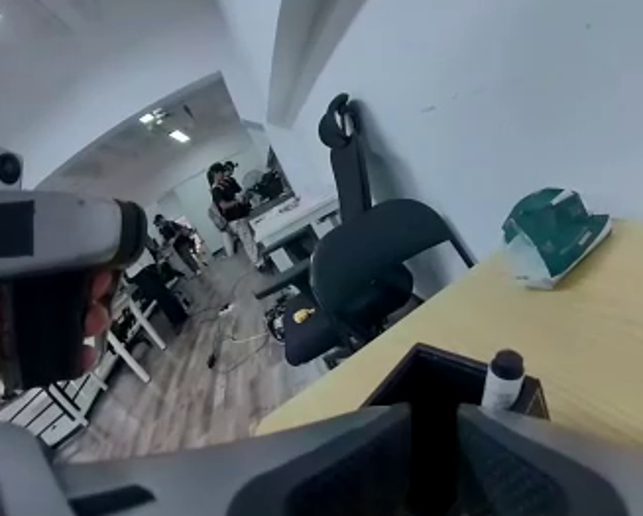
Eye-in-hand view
The z-distance from the camera to the pen holder at (425, 385) is 0.6 ft.
From where the picture was taken, the spot at pixel (174, 166) is about 17.1 ft away.
The segment joining the spot at pixel (179, 245) and the pen holder at (425, 385) has a length of 17.7 ft.
The distance from the spot at pixel (295, 233) to the spot at pixel (274, 257) is 1.0 ft.
The image puts the spot at pixel (374, 32) at a depth of 2.3 ft.
The depth of the spot at pixel (179, 245) is 16.4 ft.
Looking at the spot at pixel (274, 257) and the spot at pixel (174, 132), the one further back is the spot at pixel (174, 132).
